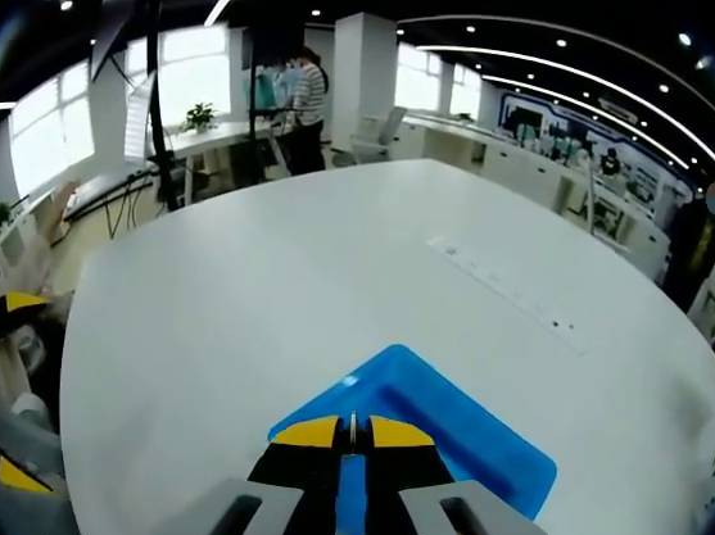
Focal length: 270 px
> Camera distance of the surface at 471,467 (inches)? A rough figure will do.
6 in
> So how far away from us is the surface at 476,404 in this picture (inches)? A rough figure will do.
6 in
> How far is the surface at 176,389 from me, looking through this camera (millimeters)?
197 mm
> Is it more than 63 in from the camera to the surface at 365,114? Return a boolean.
true
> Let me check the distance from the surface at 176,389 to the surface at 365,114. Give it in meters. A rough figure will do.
4.25 m
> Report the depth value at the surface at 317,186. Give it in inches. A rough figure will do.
25 in
